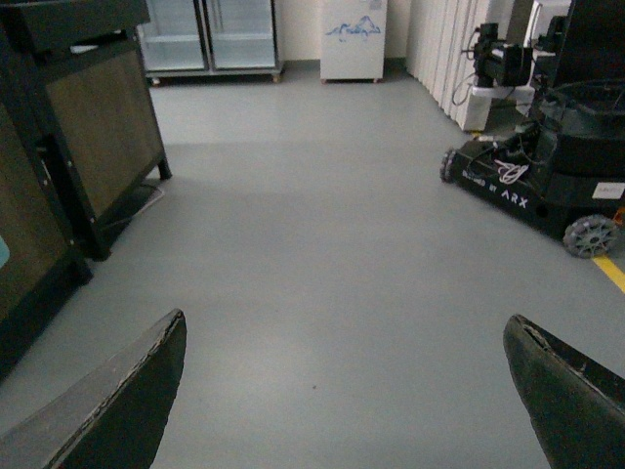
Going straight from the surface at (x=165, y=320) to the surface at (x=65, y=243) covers 125 cm.
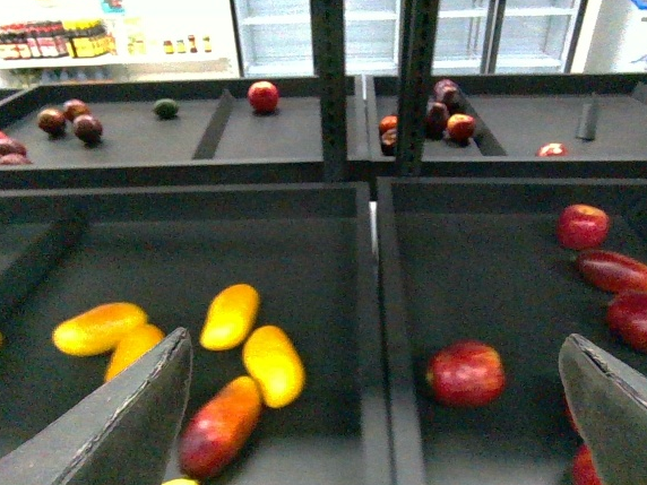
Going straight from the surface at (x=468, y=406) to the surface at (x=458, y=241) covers 39 cm.
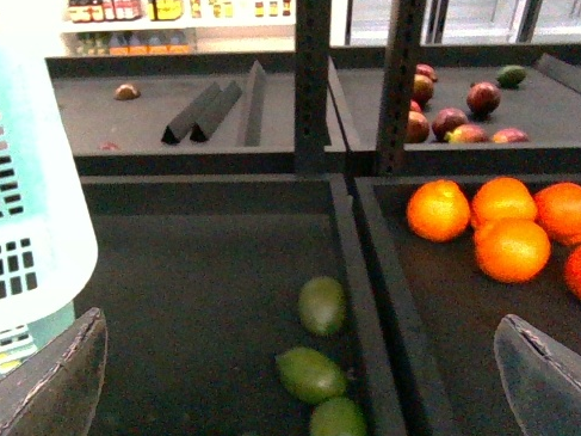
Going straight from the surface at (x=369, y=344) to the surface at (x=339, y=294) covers 11 cm.
